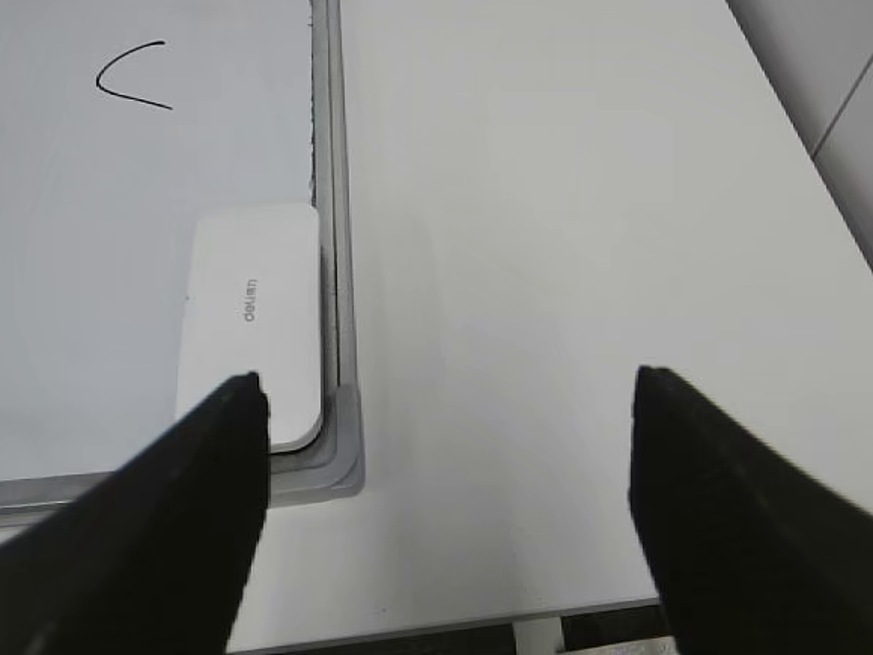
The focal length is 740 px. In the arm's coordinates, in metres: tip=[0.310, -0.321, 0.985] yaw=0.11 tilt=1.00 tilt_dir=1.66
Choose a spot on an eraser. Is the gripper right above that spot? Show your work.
Eraser: pixel (255, 321)
Spot straight below the gripper: (418, 615)
Gap right in the picture ≈ -0.075 m
Gap up in the picture ≈ 0.115 m
Picture right, in the arm's axes = (cos(yaw), sin(yaw)) = (cos(0.11), sin(0.11)) = (0.994, 0.110)
Picture up, in the arm's axes = (-sin(yaw), cos(yaw)) = (-0.110, 0.994)
Move = gap right × picture right + gap up × picture up = -0.075 × (0.994, 0.110) + 0.115 × (-0.110, 0.994) = (-0.087, 0.106) m
Goal = tip + move = (0.310, -0.321) + (-0.087, 0.106) = (0.223, -0.215) m
Distance to move = √((-0.087)² + 0.106²) = 0.137 m
Lined up (within 0.02 m)? 0.137 ≥ 0.02, so no
